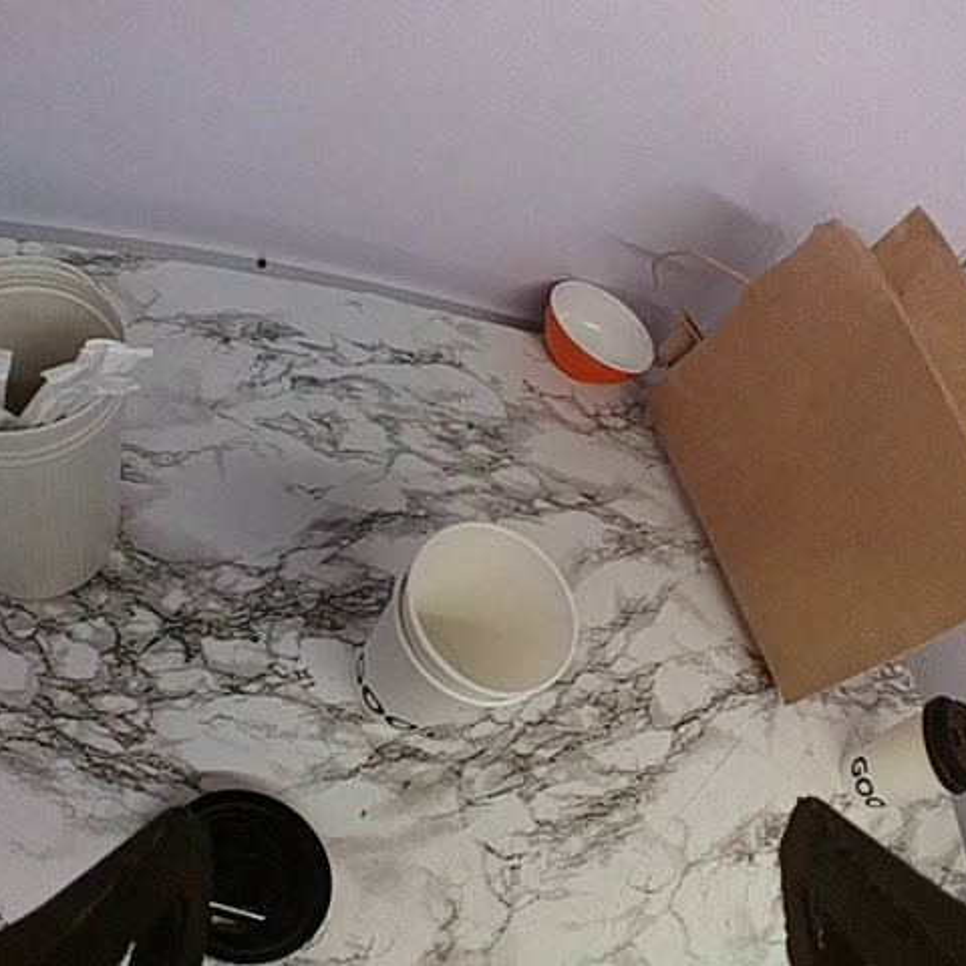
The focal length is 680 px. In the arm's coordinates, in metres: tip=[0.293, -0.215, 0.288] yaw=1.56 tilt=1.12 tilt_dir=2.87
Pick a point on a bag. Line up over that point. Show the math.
Bag: at (880, 508)
Spot straight below the gripper: (244, 884)
Error right in the image ≈ 0.344 m
Error up in the image ≈ 0.219 m
Image right, in the arm's axes = (cos(yaw), sin(yaw)) = (cos(1.56), sin(1.56)) = (0.011, 1.000)
Image up, in the arm's axes = (-sin(yaw), cos(yaw)) = (-1.000, 0.011)
Move = error right · image right + error up · image up = 0.344 · (0.011, 1.000) + 0.219 · (-1.000, 0.011) = (-0.215, 0.346) m
Target = tip + move = (0.293, -0.215) + (-0.215, 0.346) = (0.078, 0.131) m
Length of the move = √((-0.215)² + 0.346²) = 0.407 m
Already lined up (within 0.02 m)? 0.407 ≥ 0.02, so no
